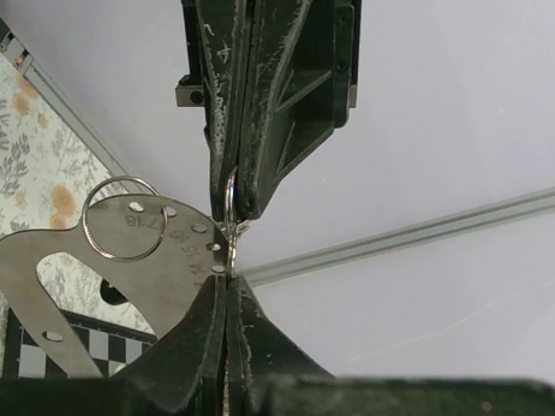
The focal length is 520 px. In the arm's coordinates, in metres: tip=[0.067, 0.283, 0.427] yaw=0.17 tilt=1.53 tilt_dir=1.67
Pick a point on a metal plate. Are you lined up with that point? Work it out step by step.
Metal plate: at (159, 281)
Going straight down, the gripper lands at: (153, 306)
Gap right in the picture ≈ -0.004 m
Gap up in the picture ≈ 0.006 m
Picture right, in the arm's axes = (cos(yaw), sin(yaw)) = (cos(0.17), sin(0.17)) = (0.986, 0.169)
Picture up, in the arm's axes = (-sin(yaw), cos(yaw)) = (-0.169, 0.986)
Move = gap right × picture right + gap up × picture up = -0.004 × (0.986, 0.169) + 0.006 × (-0.169, 0.986) = (-0.005, 0.005) m
New position = tip + move = (0.067, 0.283) + (-0.005, 0.005) = (0.062, 0.288) m
Distance to move = √((-0.005)² + 0.005²) = 0.007 m
Lined up (within 0.02 m)? 0.007 < 0.02, so yes
